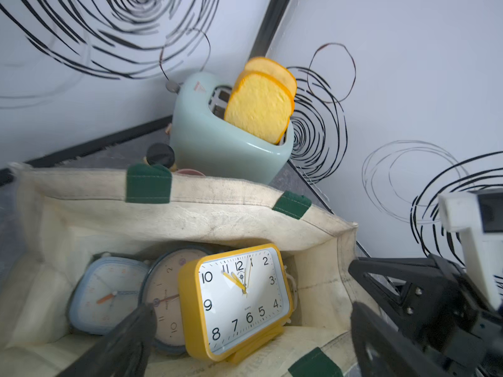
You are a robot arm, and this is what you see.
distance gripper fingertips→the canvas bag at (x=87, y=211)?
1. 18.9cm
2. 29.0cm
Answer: 1.
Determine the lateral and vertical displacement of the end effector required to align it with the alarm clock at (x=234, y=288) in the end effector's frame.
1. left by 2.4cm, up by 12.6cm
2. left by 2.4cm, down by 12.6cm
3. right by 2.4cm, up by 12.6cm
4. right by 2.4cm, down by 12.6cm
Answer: 2.
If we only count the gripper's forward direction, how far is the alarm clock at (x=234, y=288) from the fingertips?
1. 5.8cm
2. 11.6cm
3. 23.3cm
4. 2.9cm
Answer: 2.
